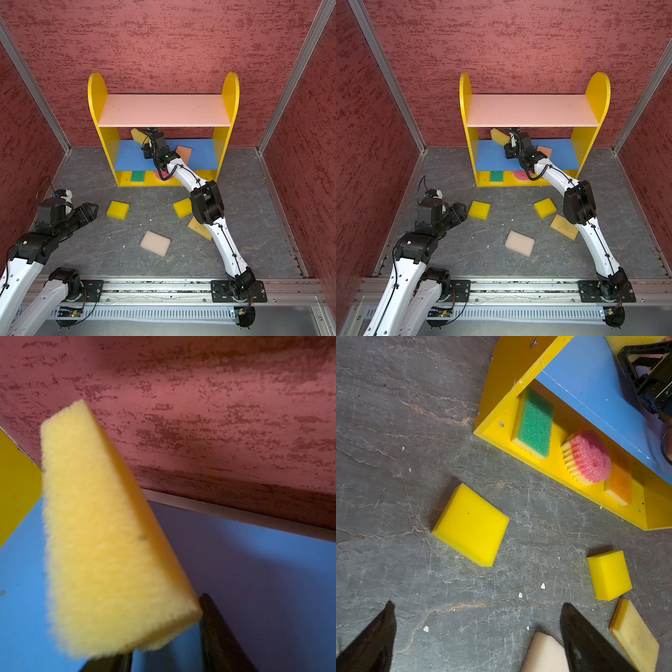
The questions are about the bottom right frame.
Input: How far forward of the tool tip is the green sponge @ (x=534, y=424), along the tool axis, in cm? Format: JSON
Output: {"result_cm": 32.5}
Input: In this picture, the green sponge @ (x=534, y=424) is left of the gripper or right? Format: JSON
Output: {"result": "right"}
